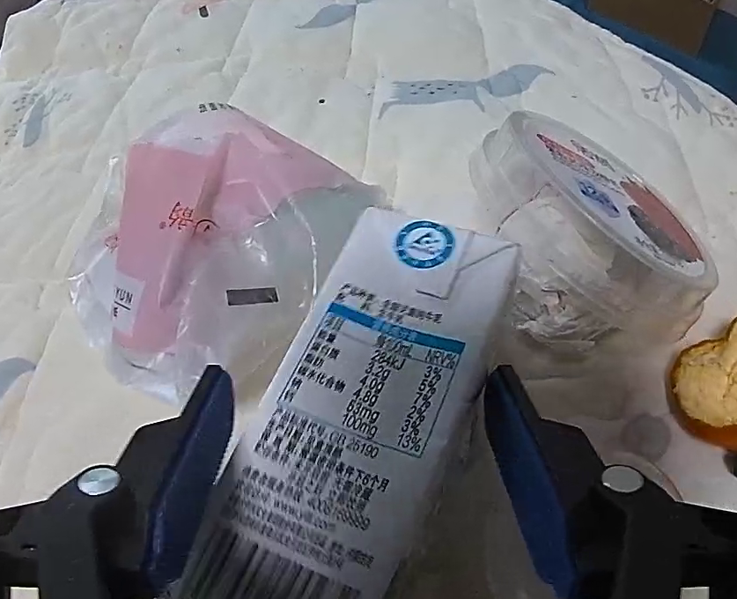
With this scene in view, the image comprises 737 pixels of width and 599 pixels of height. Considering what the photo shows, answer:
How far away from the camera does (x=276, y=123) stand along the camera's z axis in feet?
0.80

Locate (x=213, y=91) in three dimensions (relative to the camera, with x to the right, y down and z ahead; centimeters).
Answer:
(-8.1, -10.8, 26.1)

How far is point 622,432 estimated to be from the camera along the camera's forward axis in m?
0.16

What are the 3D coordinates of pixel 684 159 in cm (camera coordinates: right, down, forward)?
(14.6, -6.0, 21.3)

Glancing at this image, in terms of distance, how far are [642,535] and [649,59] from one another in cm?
26.8

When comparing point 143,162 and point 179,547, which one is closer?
point 179,547

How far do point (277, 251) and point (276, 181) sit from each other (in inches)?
0.92

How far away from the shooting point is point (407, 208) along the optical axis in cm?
21.1

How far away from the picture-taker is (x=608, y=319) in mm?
144

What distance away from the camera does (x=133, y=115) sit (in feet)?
0.85

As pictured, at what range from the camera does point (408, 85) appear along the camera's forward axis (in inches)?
9.82

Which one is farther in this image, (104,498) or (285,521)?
(285,521)

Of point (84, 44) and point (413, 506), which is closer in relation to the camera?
point (413, 506)

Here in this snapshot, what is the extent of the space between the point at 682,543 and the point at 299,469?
0.07 meters

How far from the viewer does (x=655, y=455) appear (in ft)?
0.51

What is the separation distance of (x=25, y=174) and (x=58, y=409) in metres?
0.14

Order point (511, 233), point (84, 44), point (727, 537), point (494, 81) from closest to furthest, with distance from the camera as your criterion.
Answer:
point (727, 537) → point (511, 233) → point (494, 81) → point (84, 44)

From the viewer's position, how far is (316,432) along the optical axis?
104mm

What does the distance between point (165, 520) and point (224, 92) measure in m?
0.24

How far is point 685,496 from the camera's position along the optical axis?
0.479 ft

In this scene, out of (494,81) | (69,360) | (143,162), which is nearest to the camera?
(143,162)

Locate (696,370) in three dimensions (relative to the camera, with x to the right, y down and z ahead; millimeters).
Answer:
(104, 25, 150)

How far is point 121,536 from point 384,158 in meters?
0.19
